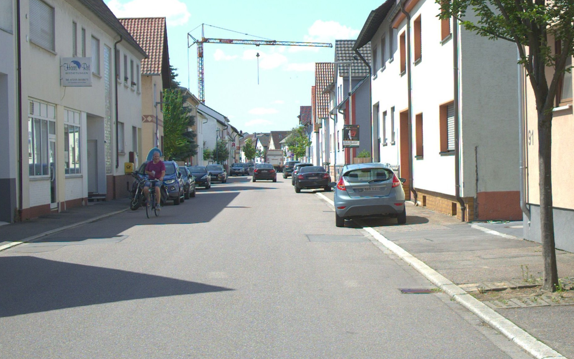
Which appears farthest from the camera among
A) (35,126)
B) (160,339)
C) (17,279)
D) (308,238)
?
(35,126)

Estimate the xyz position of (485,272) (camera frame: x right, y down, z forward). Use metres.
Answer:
(2.68, 1.25, 14.51)

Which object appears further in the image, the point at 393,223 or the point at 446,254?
the point at 393,223

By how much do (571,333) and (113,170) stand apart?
34623mm

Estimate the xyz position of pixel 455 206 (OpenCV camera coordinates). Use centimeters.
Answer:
(434, 70, 2761)

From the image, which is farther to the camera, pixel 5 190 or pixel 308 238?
pixel 5 190

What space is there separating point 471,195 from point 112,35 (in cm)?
2203

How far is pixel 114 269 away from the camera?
15.4 m

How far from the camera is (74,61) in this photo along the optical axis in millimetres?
33729

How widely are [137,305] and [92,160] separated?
88.1ft

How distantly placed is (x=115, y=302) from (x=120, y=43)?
111 feet

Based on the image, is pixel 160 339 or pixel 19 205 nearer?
pixel 160 339

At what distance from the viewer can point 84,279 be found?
1417 centimetres

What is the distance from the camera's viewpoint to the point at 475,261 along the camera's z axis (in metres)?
16.2

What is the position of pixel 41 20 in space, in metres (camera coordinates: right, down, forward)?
(-6.87, -4.41, 30.01)

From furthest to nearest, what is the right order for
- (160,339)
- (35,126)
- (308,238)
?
(35,126) → (308,238) → (160,339)

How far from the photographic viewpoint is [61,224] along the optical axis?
26905 mm

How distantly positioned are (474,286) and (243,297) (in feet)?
9.36

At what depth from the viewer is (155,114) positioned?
5990cm

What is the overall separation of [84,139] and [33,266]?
20.4m

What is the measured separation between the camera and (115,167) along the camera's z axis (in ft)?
140

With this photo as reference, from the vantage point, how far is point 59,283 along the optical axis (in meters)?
13.9

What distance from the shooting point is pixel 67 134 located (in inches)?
1312
